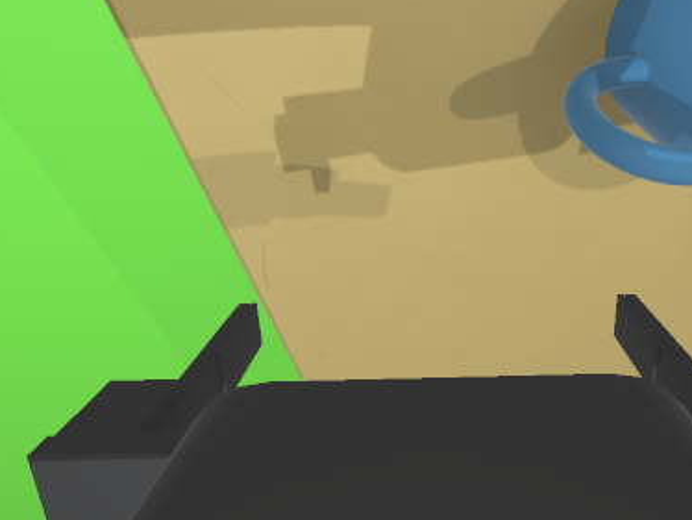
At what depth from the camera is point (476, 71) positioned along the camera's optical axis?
20.8 centimetres

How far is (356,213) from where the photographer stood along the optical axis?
0.238 metres

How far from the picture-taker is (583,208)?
25.6 cm

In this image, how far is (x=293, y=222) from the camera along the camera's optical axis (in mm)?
236

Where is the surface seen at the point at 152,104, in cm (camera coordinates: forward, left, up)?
(88.7, 25.9, 21.3)

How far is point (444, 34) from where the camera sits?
7.82 inches

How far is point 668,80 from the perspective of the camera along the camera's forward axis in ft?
0.577

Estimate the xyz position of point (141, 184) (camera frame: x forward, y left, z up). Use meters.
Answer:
(0.961, 0.299, 0.112)

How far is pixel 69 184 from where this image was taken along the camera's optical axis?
944 millimetres

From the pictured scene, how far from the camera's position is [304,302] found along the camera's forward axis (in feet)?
0.864

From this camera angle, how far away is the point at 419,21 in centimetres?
19.5
